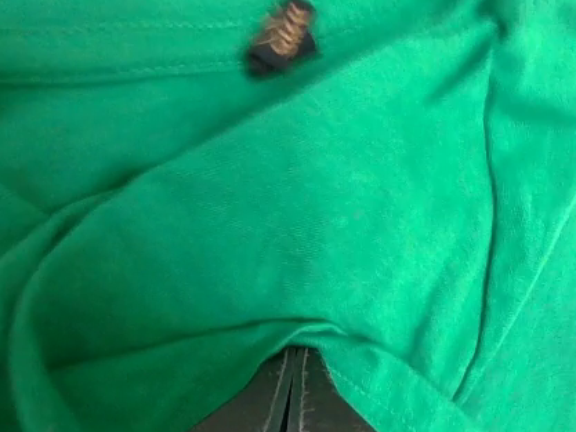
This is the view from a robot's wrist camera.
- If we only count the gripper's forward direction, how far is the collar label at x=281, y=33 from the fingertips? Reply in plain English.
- Estimated 1.8 inches.
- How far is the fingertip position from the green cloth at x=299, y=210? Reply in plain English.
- Around 1.6 inches to the green cloth at x=299, y=210.
